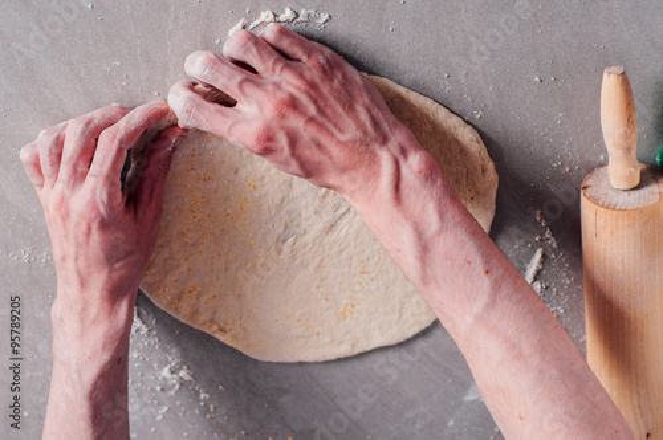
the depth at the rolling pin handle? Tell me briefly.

Estimated at 62.7cm.

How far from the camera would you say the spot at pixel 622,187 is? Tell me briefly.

Somewhere near 66.4cm.

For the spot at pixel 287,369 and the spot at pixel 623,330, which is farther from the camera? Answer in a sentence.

The spot at pixel 287,369 is the farther one.

